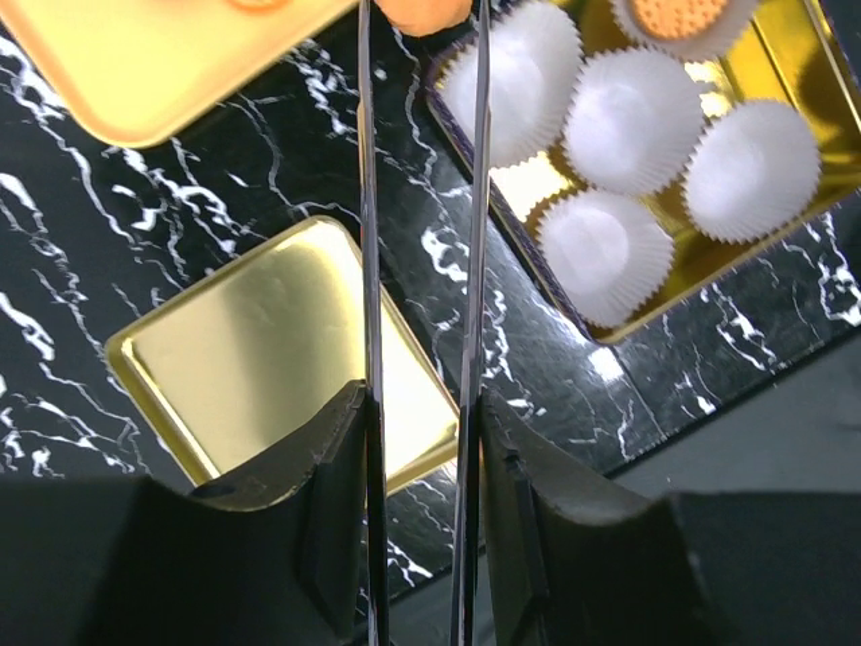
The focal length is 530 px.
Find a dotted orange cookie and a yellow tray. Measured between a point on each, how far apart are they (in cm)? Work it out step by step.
Dotted orange cookie: at (682, 23), depth ≈ 26.9 cm
Yellow tray: at (136, 67), depth ≈ 28.7 cm
Offset in the image plane ≈ 29.4 cm
Depth offset = 28.7 - 26.9 = 1.8 cm
Total distance = √(offset in the image plane² + depth offset²) = √(29.4² + 1.8²) = 29.5 cm
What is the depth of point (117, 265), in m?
0.32
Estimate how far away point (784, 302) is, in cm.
32.6
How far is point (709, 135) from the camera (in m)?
0.27
